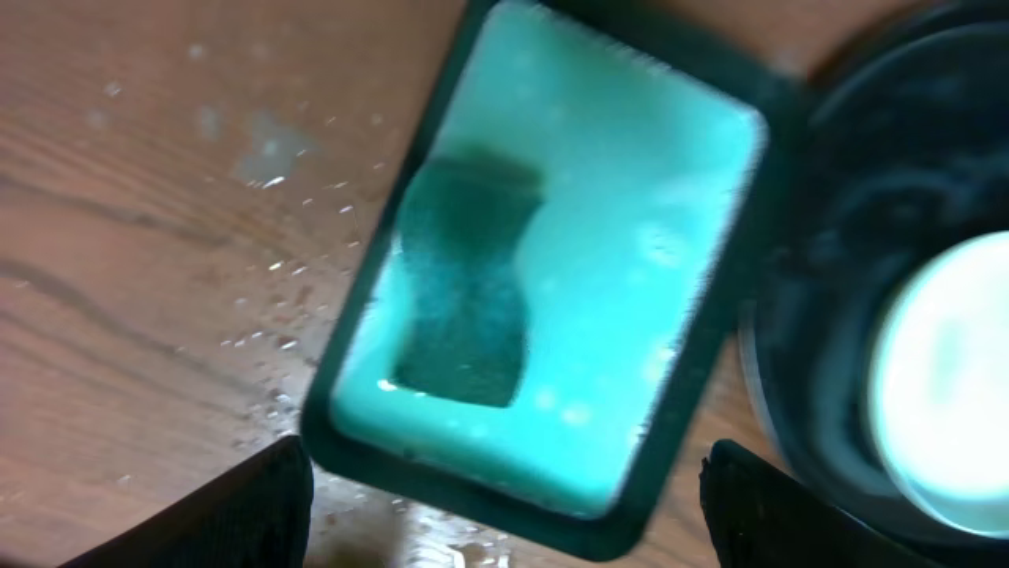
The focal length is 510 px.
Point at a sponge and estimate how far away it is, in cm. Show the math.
Pixel: (475, 199)
Opposite edges: (450, 399), (475, 149)
Span in pixels = √((475 − 450)² + (399 − 149)²) = 251 px
Physical span ≈ 13.2 cm
Distance from the camera = focal length × physical span ÷ span in pixels = 510 × 13.2 ÷ 251 = 26.8 cm
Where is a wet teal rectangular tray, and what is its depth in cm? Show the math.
Pixel: (584, 458)
Opposite edges: (390, 198), (724, 335)
Span in pixels = √((724 − 390)² + (335 − 198)²) = 361 px
Physical span ≈ 20.4 cm
Distance from the camera = focal length × physical span ÷ span in pixels = 510 × 20.4 ÷ 361 = 28.8 cm
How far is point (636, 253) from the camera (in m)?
0.290
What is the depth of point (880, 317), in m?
0.312
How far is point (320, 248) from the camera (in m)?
0.276
